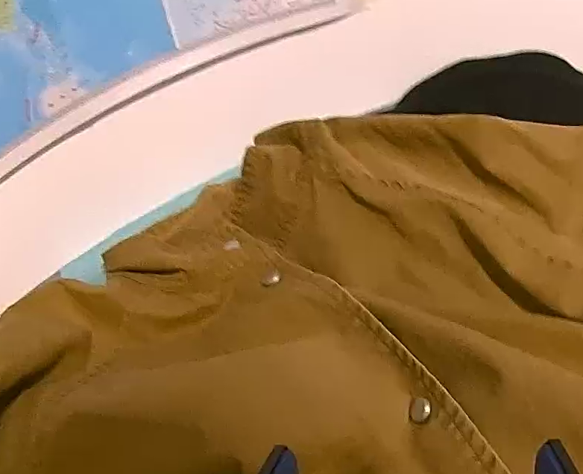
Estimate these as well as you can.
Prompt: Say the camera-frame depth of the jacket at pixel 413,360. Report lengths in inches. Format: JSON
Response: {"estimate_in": 8}

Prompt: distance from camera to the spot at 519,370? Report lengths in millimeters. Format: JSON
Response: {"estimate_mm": 169}

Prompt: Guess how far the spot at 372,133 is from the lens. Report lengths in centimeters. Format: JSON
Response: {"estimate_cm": 33}

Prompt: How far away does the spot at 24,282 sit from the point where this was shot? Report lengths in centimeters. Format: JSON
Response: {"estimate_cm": 35}

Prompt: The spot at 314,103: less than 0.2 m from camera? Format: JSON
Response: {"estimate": false}

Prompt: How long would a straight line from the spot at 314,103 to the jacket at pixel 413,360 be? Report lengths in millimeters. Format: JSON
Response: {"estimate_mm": 275}

